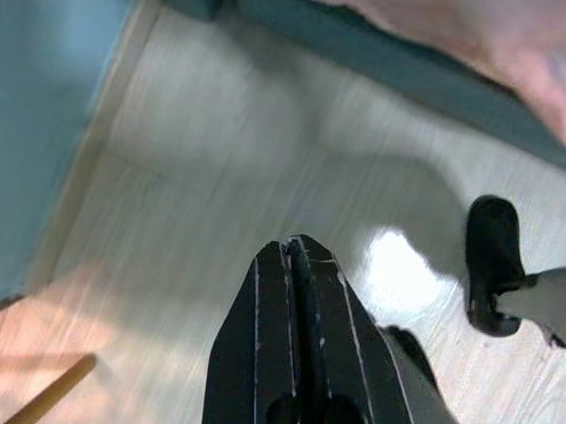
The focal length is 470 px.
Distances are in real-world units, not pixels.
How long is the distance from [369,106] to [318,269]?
58.5cm

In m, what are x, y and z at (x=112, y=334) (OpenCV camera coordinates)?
(-0.246, 0.176, 0.673)

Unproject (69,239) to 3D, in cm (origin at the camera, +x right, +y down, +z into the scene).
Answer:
(-30.3, 3.8, 65.3)

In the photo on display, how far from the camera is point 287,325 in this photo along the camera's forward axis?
77 mm

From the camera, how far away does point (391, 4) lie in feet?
0.765

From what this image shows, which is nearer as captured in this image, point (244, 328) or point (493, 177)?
point (244, 328)

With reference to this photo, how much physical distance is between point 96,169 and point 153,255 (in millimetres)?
144

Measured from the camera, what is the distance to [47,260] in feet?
2.051

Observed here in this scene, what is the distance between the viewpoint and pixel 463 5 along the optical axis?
0.702 ft

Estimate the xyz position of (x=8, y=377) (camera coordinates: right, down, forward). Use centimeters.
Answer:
(-40.0, 24.2, 67.5)

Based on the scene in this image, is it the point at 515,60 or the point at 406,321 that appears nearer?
the point at 515,60

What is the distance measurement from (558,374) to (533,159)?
12.08 inches

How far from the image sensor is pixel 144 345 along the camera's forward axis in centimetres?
67.7

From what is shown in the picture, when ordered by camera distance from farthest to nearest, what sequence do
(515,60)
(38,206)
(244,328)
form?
(38,206), (515,60), (244,328)

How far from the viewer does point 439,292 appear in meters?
0.676

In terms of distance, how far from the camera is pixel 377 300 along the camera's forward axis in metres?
0.677

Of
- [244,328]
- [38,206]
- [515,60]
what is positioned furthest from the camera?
[38,206]

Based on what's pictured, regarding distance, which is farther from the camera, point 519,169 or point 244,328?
point 519,169

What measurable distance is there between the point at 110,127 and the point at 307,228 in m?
0.305

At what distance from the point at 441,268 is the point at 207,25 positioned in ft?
1.531

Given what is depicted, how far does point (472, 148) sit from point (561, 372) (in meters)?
0.343

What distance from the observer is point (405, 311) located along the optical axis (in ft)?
2.229

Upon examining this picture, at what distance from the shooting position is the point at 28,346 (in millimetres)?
671
